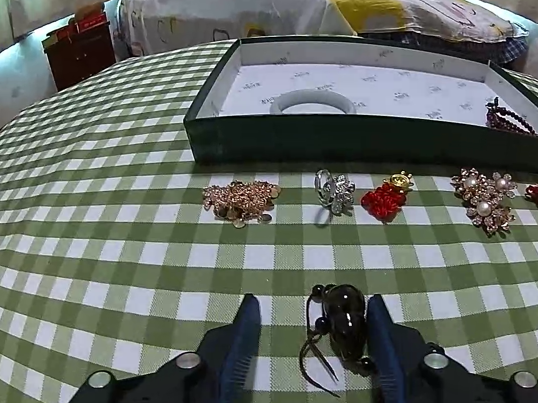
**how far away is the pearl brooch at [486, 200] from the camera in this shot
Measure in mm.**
166 mm

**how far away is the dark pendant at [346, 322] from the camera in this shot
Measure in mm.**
115 mm

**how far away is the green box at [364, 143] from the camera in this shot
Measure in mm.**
187 mm

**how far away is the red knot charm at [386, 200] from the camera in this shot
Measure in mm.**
166 mm

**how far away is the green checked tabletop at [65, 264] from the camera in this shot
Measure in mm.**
135 mm

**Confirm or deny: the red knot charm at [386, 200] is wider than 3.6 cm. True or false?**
false

